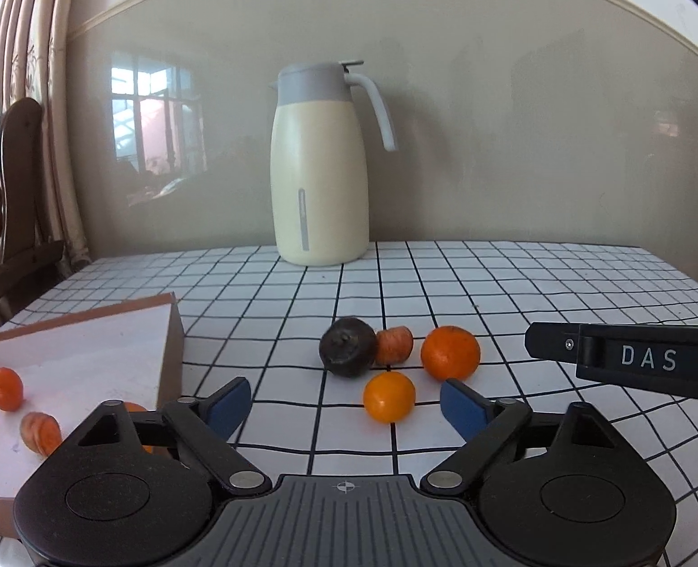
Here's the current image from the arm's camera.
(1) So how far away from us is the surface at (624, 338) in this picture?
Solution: The surface at (624, 338) sits about 7.8 centimetres away.
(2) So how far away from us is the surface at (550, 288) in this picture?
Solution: The surface at (550, 288) sits about 35.8 centimetres away.
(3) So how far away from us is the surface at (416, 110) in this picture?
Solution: The surface at (416, 110) sits about 48.7 centimetres away.
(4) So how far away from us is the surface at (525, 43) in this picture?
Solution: The surface at (525, 43) sits about 41.9 centimetres away.
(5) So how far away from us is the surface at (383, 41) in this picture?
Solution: The surface at (383, 41) sits about 44.4 centimetres away.
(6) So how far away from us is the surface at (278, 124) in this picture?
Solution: The surface at (278, 124) sits about 39.7 centimetres away.
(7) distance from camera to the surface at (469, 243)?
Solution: About 52.1 centimetres.
